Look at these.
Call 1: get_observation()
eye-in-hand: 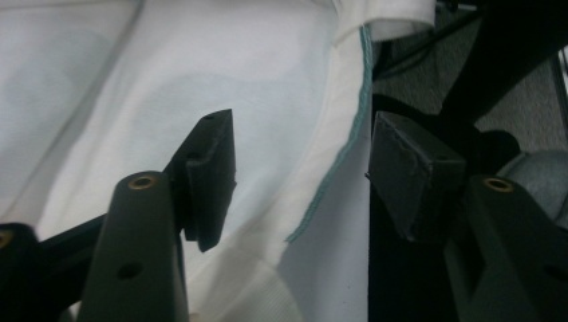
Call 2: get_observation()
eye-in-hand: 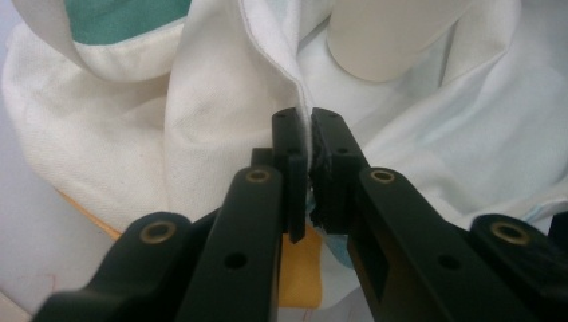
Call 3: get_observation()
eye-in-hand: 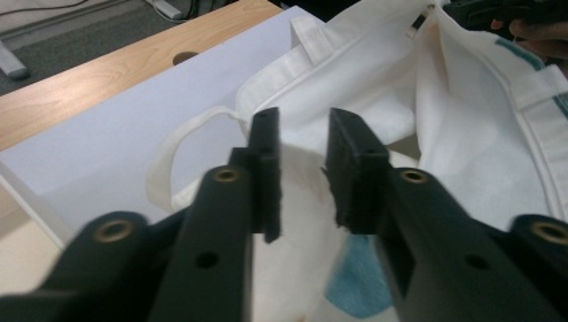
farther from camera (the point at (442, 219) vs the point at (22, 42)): The point at (22, 42)
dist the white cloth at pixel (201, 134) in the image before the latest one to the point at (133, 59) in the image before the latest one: 6 cm
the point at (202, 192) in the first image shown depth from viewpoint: 8 cm
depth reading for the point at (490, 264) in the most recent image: 5 cm
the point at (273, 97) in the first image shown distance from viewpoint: 18 cm
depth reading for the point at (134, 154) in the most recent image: 31 cm
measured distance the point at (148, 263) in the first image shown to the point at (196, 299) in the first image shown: 11 cm
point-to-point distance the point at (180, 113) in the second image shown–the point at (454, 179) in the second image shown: 17 cm
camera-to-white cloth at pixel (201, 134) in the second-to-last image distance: 14 cm
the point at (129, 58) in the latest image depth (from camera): 42 cm
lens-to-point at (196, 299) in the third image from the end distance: 15 cm
